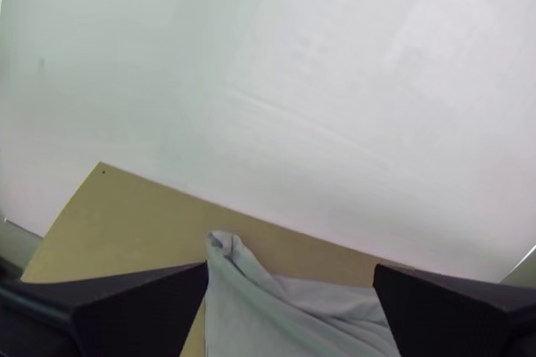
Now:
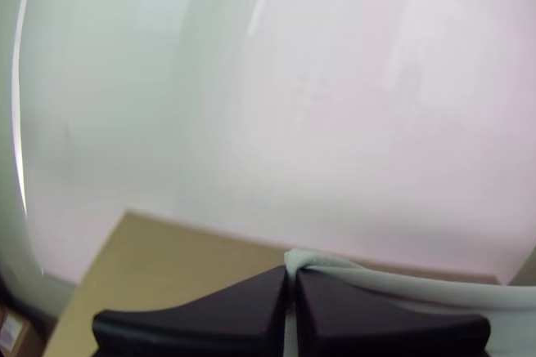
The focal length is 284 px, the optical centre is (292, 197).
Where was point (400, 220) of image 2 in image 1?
[405, 213]
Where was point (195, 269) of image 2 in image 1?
[172, 243]
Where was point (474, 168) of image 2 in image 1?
[490, 173]
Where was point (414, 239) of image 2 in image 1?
[414, 235]
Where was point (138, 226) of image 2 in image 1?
[110, 181]
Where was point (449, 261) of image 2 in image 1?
[442, 261]
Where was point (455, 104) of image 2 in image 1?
[490, 103]
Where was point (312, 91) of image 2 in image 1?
[342, 53]
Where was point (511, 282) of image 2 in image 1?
hidden
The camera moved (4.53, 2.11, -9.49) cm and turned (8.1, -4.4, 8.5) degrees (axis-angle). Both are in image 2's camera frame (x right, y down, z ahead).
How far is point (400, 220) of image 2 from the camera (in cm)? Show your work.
Same point in image 1: (405, 213)
Lens distortion: too large to triangulate
Depth ≈ 69.9 cm
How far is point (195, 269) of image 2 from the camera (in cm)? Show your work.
Same point in image 1: (172, 243)
Lens distortion: too large to triangulate
Depth ≈ 53.8 cm
